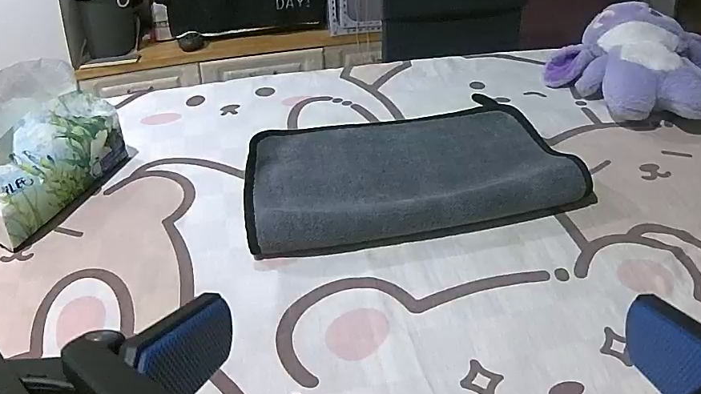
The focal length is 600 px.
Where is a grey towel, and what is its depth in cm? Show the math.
Position in the image: (330, 188)
Edge pixels: (245, 199), (568, 154)
Span in pixels = sqrt((568 - 245)^2 + (199 - 154)^2) = 326 px
Physical span ≈ 29.7 cm
Distance from the camera = focal length * physical span / span in pixels = 600 * 29.7 / 326 = 54.7 cm
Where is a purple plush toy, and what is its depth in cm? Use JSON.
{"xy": [637, 58], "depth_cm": 67.1}
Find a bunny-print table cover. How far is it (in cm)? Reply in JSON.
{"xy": [468, 347], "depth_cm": 39.2}
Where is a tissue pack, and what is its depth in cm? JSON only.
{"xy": [50, 141], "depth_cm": 47.1}
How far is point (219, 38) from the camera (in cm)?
219.0
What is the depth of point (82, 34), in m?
2.03
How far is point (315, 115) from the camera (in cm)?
66.1
